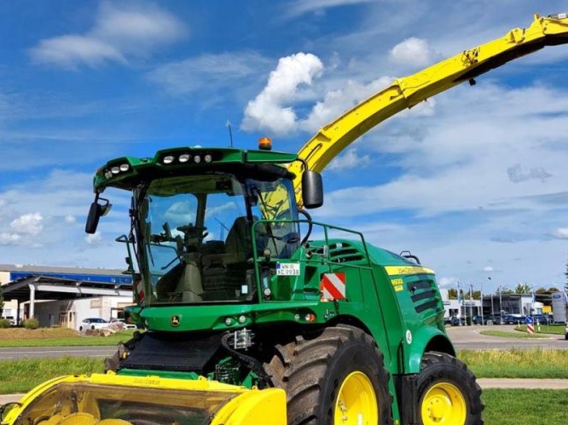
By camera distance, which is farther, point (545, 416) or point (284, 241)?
point (545, 416)

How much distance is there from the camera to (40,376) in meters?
17.6

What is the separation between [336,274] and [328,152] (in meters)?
5.84

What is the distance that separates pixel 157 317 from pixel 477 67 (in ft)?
27.6

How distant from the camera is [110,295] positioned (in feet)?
217

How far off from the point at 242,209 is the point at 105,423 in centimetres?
215

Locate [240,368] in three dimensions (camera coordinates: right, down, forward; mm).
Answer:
(-369, 1339, 5351)

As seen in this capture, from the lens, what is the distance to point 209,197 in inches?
230

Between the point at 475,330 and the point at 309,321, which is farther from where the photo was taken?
the point at 475,330

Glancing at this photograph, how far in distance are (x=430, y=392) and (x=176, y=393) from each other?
3.84 meters

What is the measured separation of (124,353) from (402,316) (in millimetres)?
3133

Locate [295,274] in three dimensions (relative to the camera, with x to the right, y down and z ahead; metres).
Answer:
(0.11, 0.58, 5.78)

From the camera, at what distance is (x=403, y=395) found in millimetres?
6790

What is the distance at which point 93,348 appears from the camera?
30.6 metres

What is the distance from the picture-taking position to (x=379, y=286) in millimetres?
7135

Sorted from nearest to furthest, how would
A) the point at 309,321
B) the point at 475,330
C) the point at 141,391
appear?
the point at 141,391, the point at 309,321, the point at 475,330

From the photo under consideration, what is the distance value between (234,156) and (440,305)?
181 inches

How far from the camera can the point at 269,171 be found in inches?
234

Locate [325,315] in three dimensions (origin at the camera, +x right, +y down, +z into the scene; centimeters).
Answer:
(38, 96, 578)

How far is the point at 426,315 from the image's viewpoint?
26.8 feet

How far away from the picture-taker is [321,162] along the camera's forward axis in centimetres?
1192

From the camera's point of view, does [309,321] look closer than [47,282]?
Yes

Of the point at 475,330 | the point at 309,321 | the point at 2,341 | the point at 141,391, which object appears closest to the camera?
the point at 141,391
